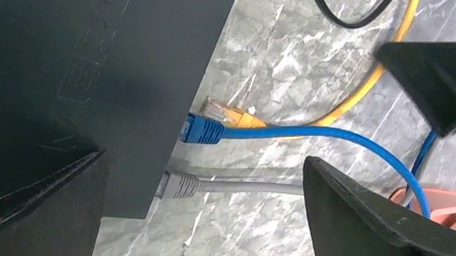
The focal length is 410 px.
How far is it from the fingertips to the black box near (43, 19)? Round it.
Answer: 7 cm
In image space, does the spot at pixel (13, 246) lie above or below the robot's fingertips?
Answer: below
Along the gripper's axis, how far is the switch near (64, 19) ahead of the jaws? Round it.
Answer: 2 cm
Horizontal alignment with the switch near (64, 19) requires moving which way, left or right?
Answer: left
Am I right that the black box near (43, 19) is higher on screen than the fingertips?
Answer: yes
